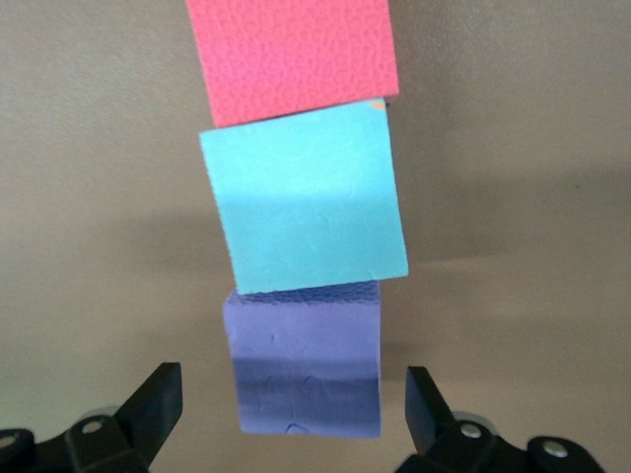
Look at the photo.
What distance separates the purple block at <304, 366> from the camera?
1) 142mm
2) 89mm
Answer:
1
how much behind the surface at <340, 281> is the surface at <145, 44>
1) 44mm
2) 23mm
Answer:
1
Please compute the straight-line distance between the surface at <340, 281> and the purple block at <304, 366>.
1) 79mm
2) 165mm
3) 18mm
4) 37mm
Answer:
4
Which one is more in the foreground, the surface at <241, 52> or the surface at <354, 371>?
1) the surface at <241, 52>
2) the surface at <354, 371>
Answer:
1
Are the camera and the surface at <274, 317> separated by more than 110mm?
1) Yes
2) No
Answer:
1
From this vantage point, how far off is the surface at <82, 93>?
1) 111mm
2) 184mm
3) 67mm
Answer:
2
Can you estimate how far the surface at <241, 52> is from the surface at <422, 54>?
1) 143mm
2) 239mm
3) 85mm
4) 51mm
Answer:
3
